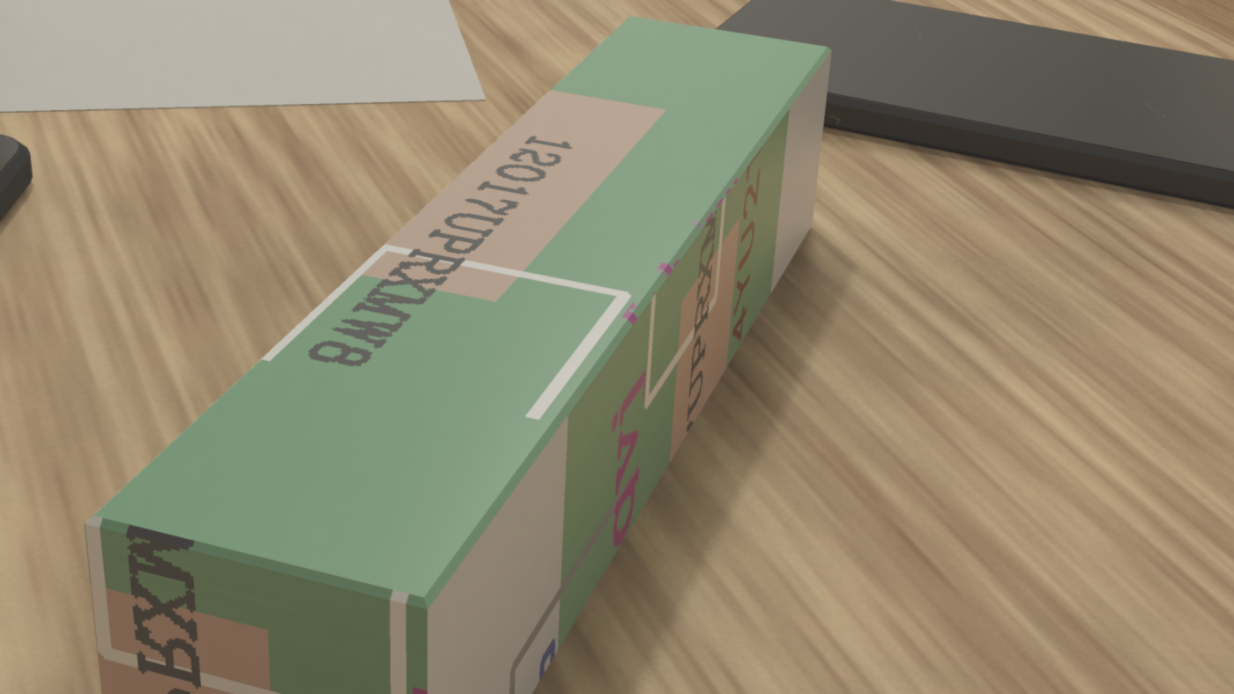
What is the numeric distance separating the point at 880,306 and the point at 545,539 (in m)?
0.13

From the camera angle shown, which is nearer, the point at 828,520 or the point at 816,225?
the point at 828,520

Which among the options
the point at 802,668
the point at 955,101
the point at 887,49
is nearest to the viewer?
the point at 802,668

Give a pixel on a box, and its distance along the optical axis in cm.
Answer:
(475, 394), 23.4 cm

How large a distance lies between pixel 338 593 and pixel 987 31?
310 mm

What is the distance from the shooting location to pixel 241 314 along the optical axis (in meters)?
0.33

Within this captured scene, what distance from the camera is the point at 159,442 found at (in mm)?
292

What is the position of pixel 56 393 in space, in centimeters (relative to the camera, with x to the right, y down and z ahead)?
(-9.1, 0.8, 30.3)

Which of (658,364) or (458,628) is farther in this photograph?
(658,364)

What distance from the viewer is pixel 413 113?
41.8 centimetres

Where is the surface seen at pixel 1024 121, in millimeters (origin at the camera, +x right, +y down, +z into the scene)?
(90, -50, 410)

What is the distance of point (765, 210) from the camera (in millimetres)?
326

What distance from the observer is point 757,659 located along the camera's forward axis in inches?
9.89

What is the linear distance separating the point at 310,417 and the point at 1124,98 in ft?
0.85

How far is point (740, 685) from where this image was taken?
24.6 centimetres

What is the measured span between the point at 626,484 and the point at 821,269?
10.4 centimetres

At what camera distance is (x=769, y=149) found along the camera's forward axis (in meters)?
0.32

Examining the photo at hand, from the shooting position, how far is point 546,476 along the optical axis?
22.8cm
